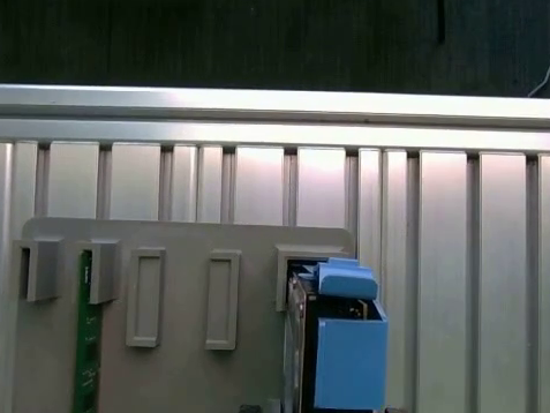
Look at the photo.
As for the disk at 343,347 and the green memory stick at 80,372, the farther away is the green memory stick.
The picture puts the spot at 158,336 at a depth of 0.275m.
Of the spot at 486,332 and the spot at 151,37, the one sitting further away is the spot at 151,37.
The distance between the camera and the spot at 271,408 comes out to 0.273m.
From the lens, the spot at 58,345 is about 0.281m away.
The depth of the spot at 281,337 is 0.278m.
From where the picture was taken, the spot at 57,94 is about 0.301m away.
